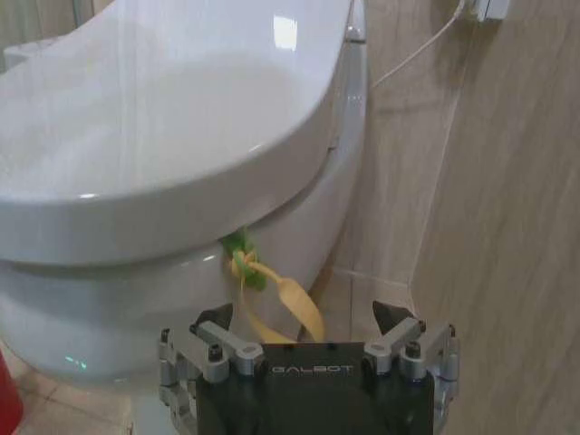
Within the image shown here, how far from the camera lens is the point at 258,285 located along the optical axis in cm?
24.8

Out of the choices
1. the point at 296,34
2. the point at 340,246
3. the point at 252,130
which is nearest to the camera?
the point at 252,130

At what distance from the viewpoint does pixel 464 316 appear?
1.686ft

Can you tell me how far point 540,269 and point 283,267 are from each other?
12.70 inches

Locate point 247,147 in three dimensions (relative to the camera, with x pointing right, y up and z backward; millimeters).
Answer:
(-34, 41, -224)

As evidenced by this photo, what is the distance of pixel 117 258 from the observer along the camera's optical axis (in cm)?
18.5

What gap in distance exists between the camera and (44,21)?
80.3 centimetres

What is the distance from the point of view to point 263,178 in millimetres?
237

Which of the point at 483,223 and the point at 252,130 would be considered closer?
the point at 252,130

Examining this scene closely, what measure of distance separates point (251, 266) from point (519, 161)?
44.0 centimetres

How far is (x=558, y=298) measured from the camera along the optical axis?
321 mm

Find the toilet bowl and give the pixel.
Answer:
(110, 317)

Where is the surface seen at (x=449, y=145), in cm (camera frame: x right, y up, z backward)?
(39.5, 13.9, -72.9)

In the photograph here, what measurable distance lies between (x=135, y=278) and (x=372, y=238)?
729 millimetres

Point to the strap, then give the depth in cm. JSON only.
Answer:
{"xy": [249, 269], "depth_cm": 23.2}

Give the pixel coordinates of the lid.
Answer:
(164,117)

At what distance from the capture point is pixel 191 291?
0.693 ft

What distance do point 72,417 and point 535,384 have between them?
67.7 centimetres

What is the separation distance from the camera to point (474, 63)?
26.06 inches

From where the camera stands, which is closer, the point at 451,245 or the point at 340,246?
the point at 451,245
